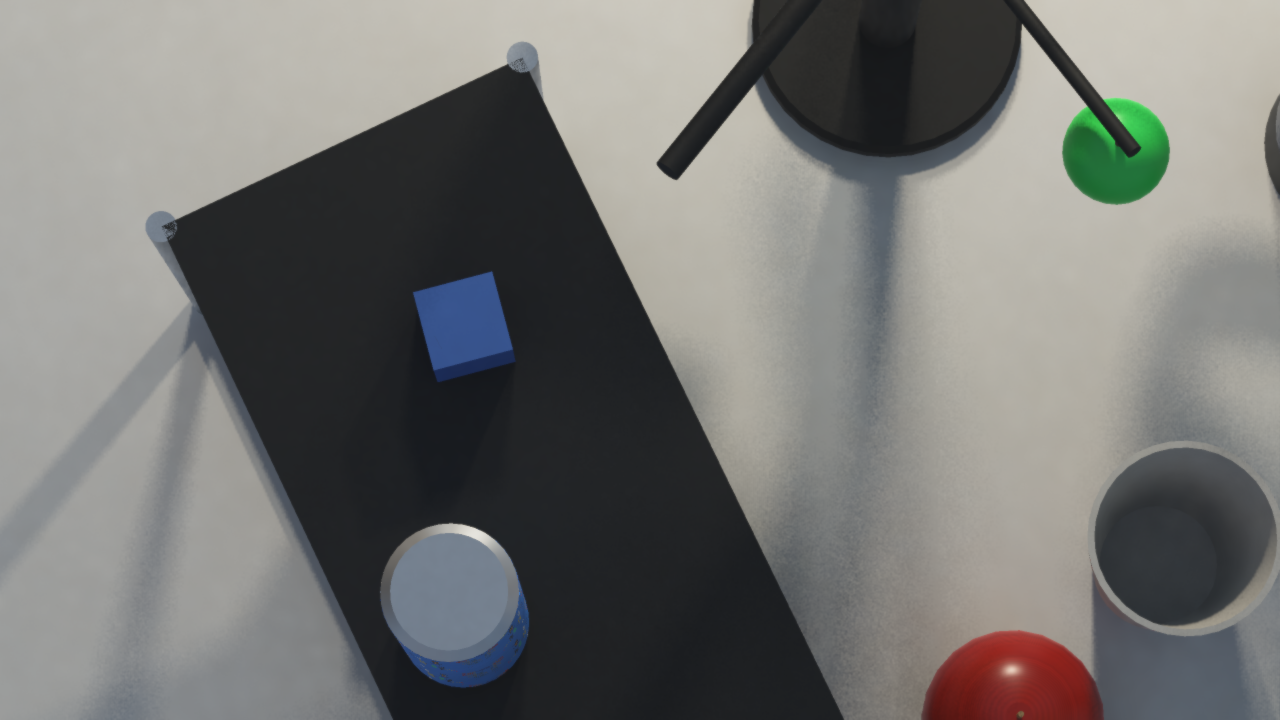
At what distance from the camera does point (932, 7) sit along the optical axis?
204.8 cm

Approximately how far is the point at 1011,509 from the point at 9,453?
45.8 centimetres

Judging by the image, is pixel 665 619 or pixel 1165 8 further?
pixel 1165 8

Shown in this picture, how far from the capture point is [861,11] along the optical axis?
202.2 cm

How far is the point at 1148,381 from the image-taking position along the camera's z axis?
6.677 feet

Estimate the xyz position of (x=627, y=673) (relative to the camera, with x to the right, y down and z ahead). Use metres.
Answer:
(-0.005, 0.128, 1.824)

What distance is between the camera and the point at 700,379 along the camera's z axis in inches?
80.18

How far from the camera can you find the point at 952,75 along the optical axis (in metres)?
2.043

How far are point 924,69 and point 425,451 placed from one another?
1.134ft

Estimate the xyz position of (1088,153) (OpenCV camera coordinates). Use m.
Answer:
(0.178, -0.082, 1.764)

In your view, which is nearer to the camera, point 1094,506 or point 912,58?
point 1094,506

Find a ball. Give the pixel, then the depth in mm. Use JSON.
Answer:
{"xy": [1108, 160], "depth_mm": 1761}

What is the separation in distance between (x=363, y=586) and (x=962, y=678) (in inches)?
11.27

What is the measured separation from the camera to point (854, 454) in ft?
6.663

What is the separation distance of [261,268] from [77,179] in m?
0.231

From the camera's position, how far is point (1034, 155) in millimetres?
2051

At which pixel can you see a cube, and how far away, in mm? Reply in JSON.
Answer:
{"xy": [464, 326], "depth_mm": 1812}

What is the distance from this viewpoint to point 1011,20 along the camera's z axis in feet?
6.715
